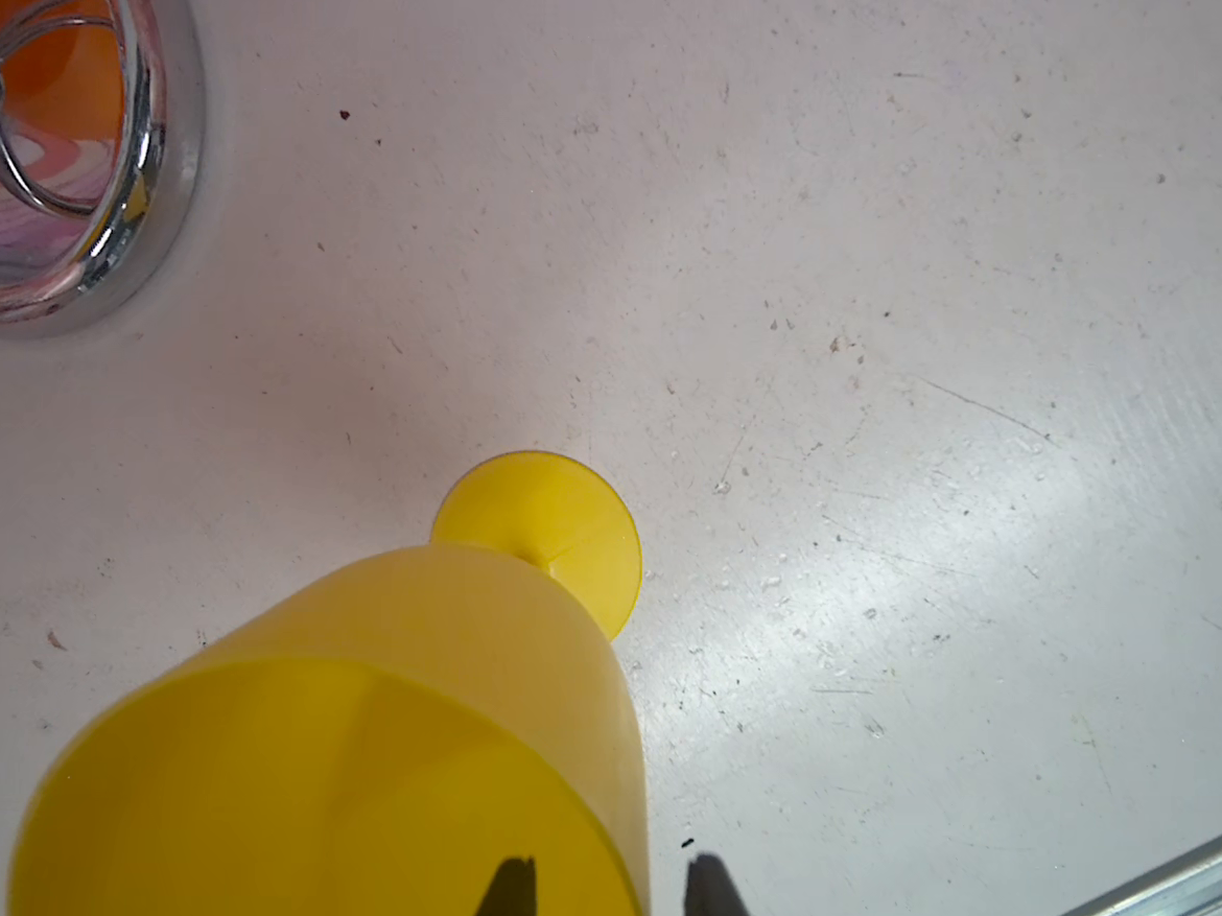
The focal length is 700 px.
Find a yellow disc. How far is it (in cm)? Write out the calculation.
Position in the image: (533, 505)
Endpoints: (462, 477), (641, 576)
Size in pixels = √((641 - 462)² + (576 - 477)²) = 205 px
True size ≈ 7.0 cm
Distance = focal length · true size / size in pixels = 700 · 7.0 / 205 = 23.9 cm
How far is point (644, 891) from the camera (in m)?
0.087
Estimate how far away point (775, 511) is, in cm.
23.9
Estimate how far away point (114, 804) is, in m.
0.097
